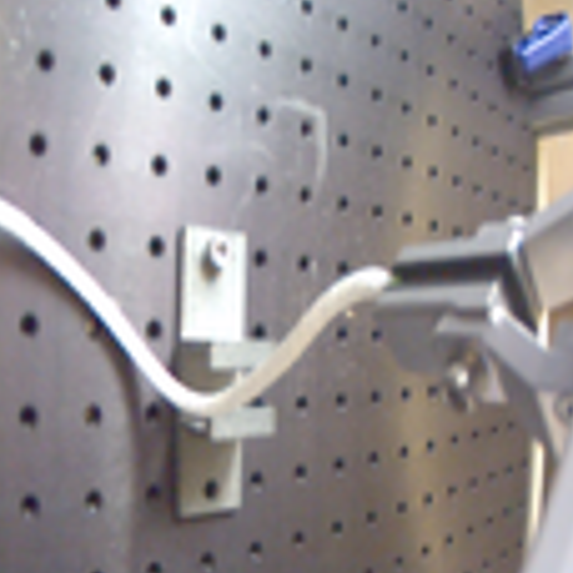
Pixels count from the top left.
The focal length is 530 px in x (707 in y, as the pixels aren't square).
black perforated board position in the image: column 62, row 535
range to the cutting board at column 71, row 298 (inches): Not visible.
